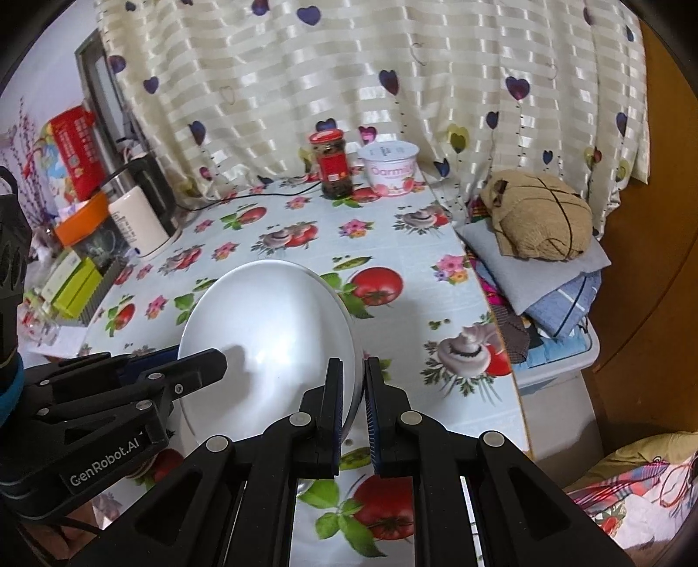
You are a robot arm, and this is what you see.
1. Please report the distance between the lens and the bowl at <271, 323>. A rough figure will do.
16 centimeters
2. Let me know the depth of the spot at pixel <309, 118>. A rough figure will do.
48 centimeters
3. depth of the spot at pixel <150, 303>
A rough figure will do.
41 centimeters
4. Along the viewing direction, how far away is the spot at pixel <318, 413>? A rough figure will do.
8 centimeters
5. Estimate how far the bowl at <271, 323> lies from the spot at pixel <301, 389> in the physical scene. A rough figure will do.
4 centimeters
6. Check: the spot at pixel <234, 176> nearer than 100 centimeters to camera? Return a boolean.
True
